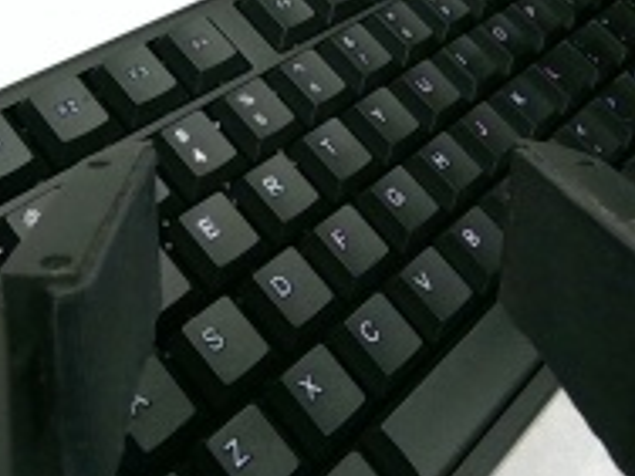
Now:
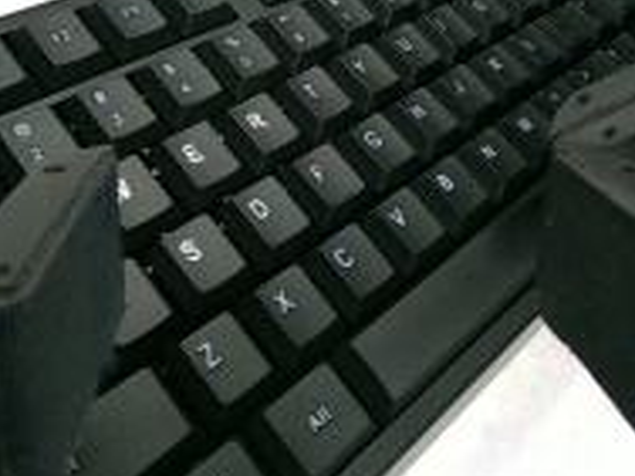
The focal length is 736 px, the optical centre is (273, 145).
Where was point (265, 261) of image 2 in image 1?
[289, 343]
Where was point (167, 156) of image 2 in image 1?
[183, 234]
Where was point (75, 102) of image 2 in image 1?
hidden
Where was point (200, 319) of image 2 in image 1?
[226, 413]
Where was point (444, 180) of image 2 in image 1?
[469, 235]
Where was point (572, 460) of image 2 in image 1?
out of view
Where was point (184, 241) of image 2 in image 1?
[205, 328]
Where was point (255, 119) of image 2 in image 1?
[272, 184]
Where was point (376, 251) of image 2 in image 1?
[403, 321]
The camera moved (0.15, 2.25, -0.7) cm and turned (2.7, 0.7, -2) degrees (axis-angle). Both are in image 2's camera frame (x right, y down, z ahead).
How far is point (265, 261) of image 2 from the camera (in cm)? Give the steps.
Same point in image 1: (289, 343)
Lens distortion: small
With the camera's turn undone = (289, 343) rotated by (-2.7, -0.7, 2) degrees = (273, 381)
Shift in y = 381 - 261 = 120 px
Pixels from centre = 381 - 145 = 236 px
Depth = (focal length × move down - pixels from centre × move ahead) / shift = (736 × 2.25 - 236 × (-0.7)) / 120 = (1656 - (-165.2)) / 120 = 1821.2 / 120 = 15.2 cm
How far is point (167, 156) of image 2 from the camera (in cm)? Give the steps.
Same point in image 1: (183, 234)
Lens distortion: small
With the camera's turn undone = (183, 234) rotated by (-2.7, -0.7, 2) degrees = (170, 266)
Shift in y = 266 - 156 = 110 px
Pixels from centre = 266 - 145 = 121 px
Depth = (focal length × move down - pixels from centre × move ahead) / shift = (736 × 2.25 - 121 × (-0.7)) / 110 = (1656 - (-84.7)) / 110 = 1740.7 / 110 = 15.8 cm
